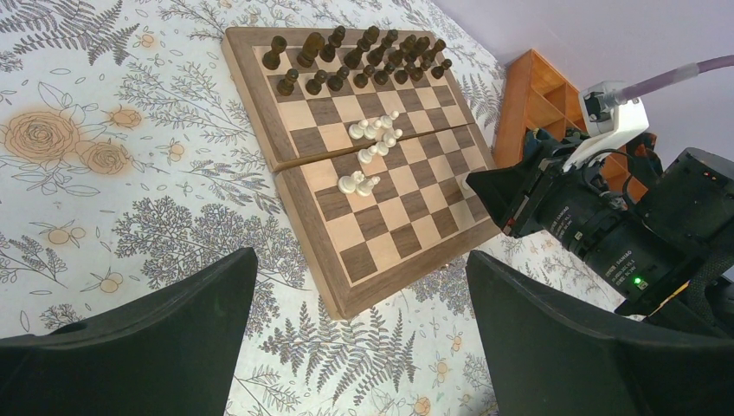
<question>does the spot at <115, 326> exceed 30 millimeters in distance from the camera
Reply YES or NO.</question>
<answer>YES</answer>
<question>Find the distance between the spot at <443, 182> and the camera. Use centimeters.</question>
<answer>43.4 centimeters</answer>
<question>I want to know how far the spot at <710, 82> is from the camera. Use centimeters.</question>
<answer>56.6 centimeters</answer>
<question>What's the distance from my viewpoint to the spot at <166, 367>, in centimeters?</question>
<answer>8.3 centimeters</answer>
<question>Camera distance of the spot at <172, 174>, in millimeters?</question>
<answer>309 millimeters</answer>
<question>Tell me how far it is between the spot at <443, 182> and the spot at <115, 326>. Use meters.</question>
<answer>0.389 meters</answer>
